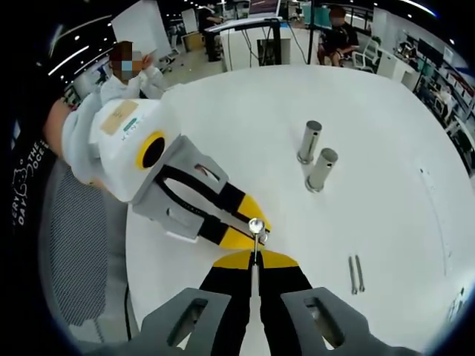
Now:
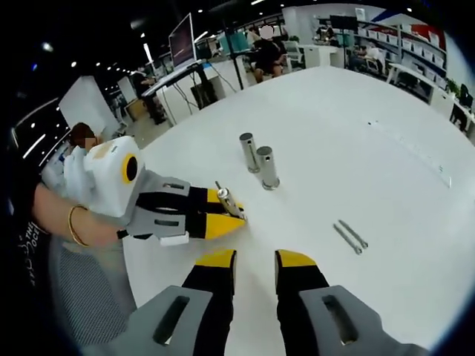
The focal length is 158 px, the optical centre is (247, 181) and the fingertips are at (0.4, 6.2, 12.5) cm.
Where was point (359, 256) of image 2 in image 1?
[353, 297]
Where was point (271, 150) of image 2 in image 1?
[336, 157]
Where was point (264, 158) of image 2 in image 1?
[326, 163]
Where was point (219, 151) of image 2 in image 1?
[273, 121]
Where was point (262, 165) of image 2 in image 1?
[317, 165]
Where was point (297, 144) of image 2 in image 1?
[353, 153]
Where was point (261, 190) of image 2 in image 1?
[303, 187]
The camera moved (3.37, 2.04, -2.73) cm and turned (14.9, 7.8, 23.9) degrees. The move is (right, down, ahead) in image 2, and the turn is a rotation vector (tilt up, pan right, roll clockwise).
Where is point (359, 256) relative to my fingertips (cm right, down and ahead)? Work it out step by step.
Same point in image 1: (353, 297)
Lens distortion: too large to triangulate
Depth: about 13.4 cm
Right of the camera: about 13.2 cm
Down from the camera: about 8.9 cm
Offset = (right, down, depth) - fingertips = (13.2, 8.9, 13.4) - (0.4, 6.2, 12.5) = (12.8, 2.7, 0.9) cm
Would the fingertips close on that exact spot? no
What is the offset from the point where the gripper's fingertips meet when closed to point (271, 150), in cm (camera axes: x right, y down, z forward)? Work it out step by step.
Same point in image 1: (336, 157)
Lens distortion: too large to triangulate
Depth: about 18.5 cm
Right of the camera = (x - centre x) * depth / focal length = (271 - 247) * 18.5 / 158 = 2.8 cm
Down from the camera = (y - centre y) * depth / focal length = (150 - 181) * 18.5 / 158 = -3.6 cm
Offset = (right, down, depth) - fingertips = (2.8, -3.6, 18.5) - (0.4, 6.2, 12.5) = (2.4, -9.8, 6.0) cm
Would the fingertips close on that exact spot? no
